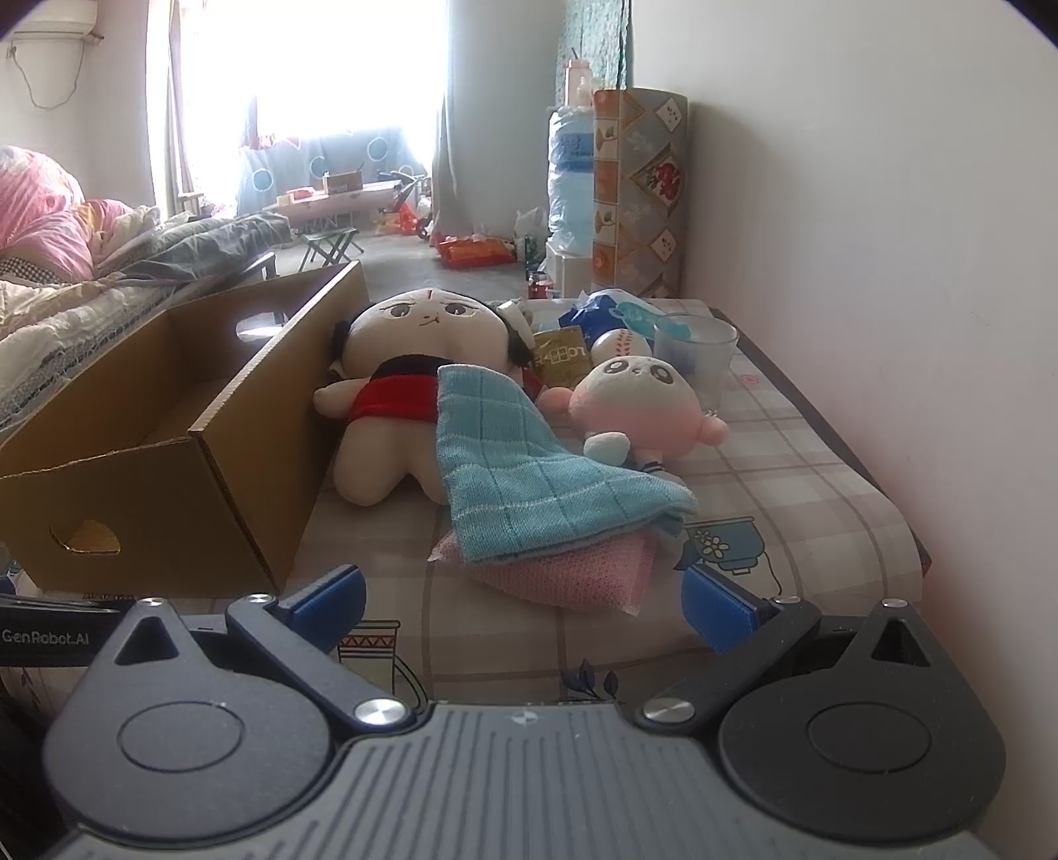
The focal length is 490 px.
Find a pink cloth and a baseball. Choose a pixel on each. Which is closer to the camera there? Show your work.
Pink cloth: at (575, 575), depth ≈ 23.5 cm
Baseball: at (619, 343), depth ≈ 41.5 cm
Depths: 23.5 < 41.5
Closer: pink cloth
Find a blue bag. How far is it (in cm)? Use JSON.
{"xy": [608, 311], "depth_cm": 47.3}
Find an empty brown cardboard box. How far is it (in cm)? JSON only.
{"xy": [166, 456], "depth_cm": 19.5}
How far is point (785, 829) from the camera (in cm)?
3.4
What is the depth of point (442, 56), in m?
2.021
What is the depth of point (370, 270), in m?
2.436
